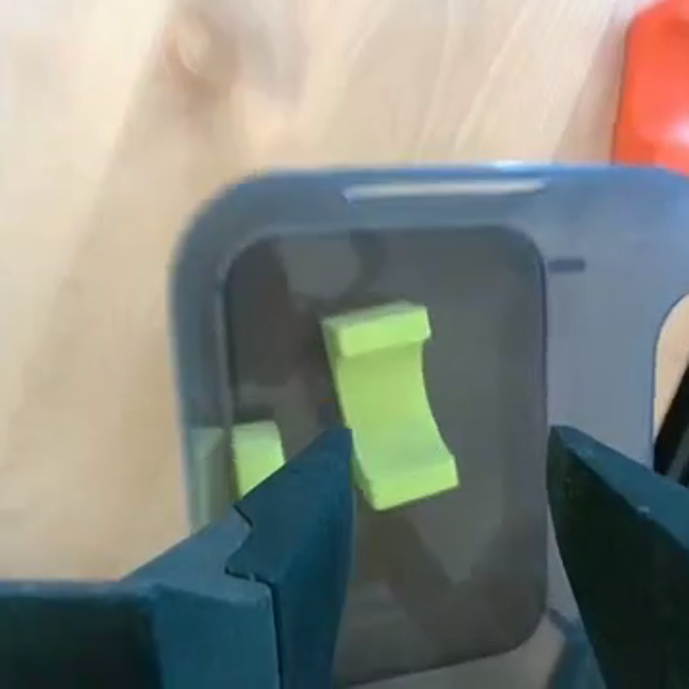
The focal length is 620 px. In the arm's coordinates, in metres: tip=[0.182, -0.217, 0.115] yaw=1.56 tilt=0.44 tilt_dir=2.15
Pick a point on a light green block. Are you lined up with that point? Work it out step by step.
Light green block: at (376, 335)
Where the gripper would land: (290, 371)
Gap right in the picture ≈ 0.021 m
Gap up in the picture ≈ 0.014 m
Picture right, in the arm's axes = (cos(yaw), sin(yaw)) = (cos(1.56), sin(1.56)) = (0.011, 1.000)
Picture up, in the arm's axes = (-sin(yaw), cos(yaw)) = (-1.000, 0.011)
Move = gap right * picture right + gap up * picture up = 0.021 * (0.011, 1.000) + 0.014 * (-1.000, 0.011) = (-0.014, 0.021) m
Target = tip + move = (0.182, -0.217) + (-0.014, 0.021) = (0.168, -0.196) m
Length of the move = sqrt((-0.014)^2 + 0.021^2) = 0.025 m
Lined up (within 0.02 m)? 0.025 >= 0.02, so no
